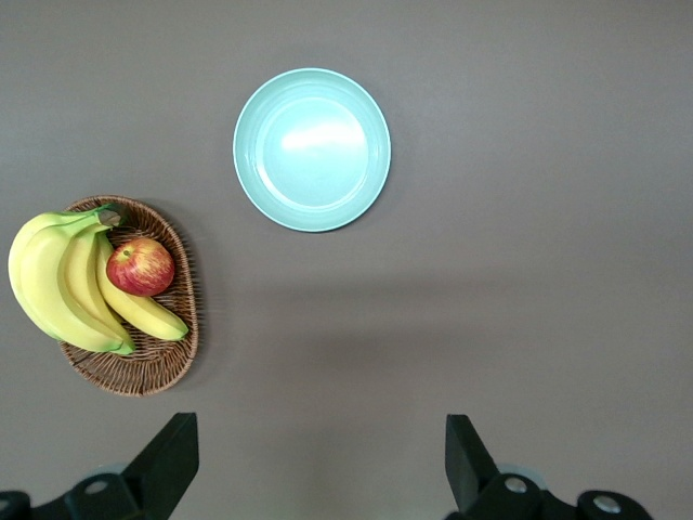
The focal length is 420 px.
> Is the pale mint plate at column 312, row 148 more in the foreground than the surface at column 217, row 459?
Yes.
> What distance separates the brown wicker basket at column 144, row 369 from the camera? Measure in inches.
Around 23.7 inches.
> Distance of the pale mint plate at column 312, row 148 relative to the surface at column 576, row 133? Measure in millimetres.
Around 333 millimetres.
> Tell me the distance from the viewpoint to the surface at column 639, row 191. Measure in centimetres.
Around 52.8 centimetres.
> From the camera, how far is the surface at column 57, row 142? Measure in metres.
Around 0.565 metres.
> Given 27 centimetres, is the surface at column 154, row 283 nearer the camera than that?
No.
